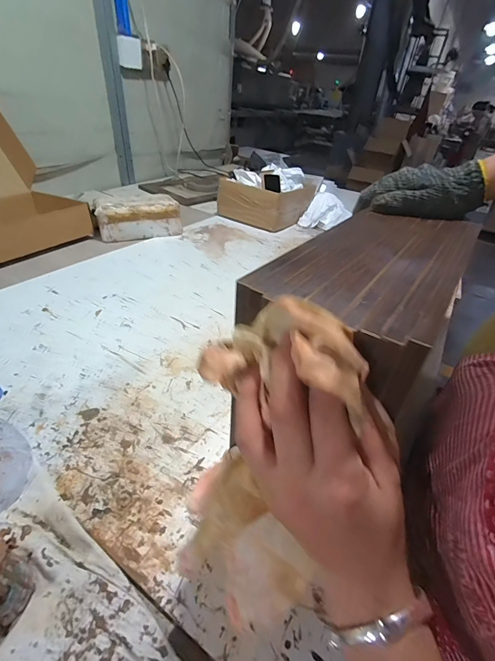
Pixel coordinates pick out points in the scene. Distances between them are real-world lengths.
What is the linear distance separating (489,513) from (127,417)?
1.350 ft

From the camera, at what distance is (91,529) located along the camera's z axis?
1.100 feet

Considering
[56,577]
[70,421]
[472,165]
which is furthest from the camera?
[70,421]

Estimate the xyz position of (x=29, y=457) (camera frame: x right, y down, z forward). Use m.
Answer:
(-0.267, 0.156, 0.395)

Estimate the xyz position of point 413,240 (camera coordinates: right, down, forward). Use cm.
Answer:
(16.0, -8.7, 29.8)

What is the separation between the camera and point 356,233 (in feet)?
0.984

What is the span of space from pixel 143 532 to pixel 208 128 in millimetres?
2025

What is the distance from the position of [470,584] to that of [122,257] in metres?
0.892

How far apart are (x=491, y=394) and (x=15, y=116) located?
1.535 meters

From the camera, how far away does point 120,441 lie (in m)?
0.421

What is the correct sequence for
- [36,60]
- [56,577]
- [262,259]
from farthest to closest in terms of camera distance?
[36,60]
[262,259]
[56,577]

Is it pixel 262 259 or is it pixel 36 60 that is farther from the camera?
pixel 36 60

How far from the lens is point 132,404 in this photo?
471 millimetres

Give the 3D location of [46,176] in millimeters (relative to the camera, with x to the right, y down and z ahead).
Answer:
(-762, -585, 1217)

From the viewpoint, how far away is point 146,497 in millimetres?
366

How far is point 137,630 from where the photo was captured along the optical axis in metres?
0.275

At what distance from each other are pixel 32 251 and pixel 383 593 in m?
1.000

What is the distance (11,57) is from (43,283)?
117.7 centimetres

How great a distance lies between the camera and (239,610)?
10.32 inches

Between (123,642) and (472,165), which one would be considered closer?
(123,642)

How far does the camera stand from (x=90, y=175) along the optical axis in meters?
1.342

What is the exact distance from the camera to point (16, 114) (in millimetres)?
1108
